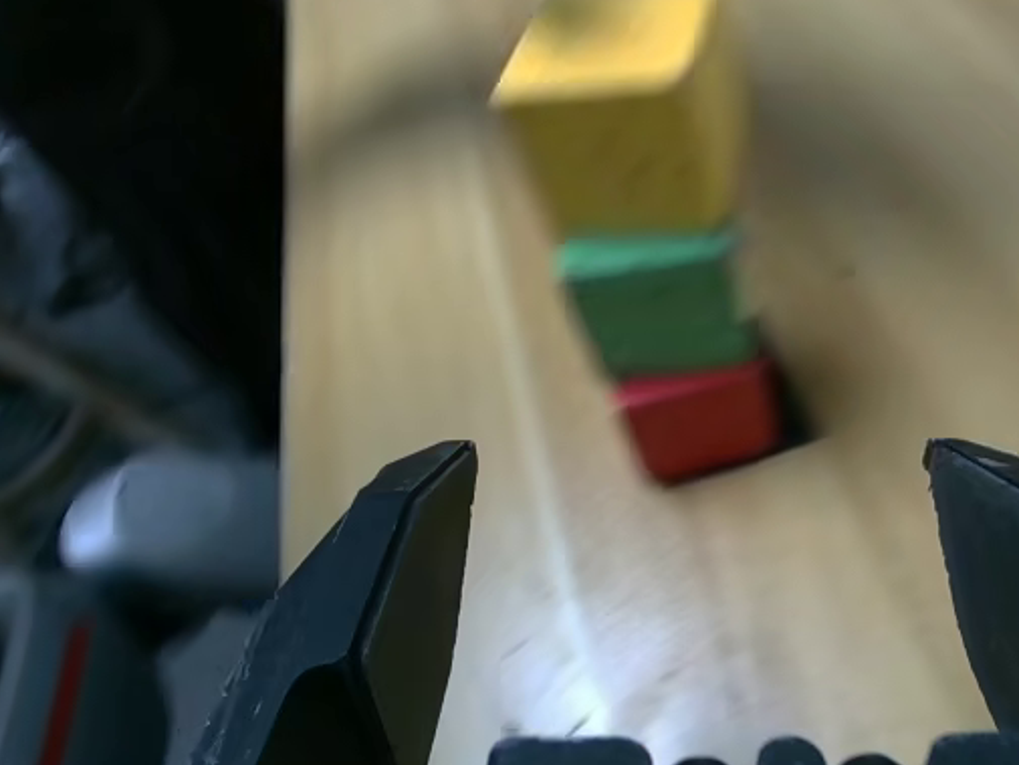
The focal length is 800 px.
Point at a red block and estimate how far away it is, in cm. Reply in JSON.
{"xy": [699, 422], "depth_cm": 21.6}
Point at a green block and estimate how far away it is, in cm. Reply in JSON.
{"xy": [654, 297], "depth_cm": 18.4}
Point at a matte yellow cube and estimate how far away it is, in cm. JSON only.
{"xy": [622, 99], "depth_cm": 15.2}
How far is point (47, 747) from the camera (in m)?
0.337
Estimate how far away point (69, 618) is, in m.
0.373
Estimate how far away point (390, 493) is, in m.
0.102
